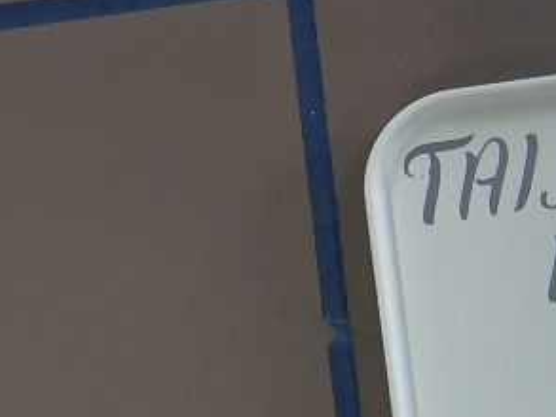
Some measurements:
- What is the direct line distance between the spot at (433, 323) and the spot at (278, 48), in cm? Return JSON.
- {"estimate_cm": 12}
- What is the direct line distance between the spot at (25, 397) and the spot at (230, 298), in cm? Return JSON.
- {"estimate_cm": 9}
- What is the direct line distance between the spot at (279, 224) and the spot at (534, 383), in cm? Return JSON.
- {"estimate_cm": 11}
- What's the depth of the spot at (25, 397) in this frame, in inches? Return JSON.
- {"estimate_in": 13}
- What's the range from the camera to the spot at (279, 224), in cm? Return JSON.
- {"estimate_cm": 34}
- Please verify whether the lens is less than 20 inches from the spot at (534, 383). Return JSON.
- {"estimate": true}
